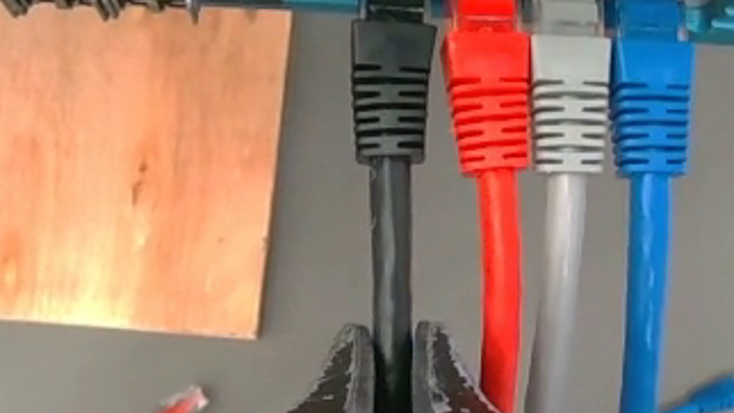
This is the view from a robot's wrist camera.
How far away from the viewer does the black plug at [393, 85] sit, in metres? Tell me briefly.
The camera sees the black plug at [393, 85] at a depth of 0.143 m.

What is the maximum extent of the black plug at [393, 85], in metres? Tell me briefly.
The estimate for the length of the black plug at [393, 85] is 0.022 m.

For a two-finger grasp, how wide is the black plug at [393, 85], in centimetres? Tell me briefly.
Edge to edge, the black plug at [393, 85] spans 1.2 cm.

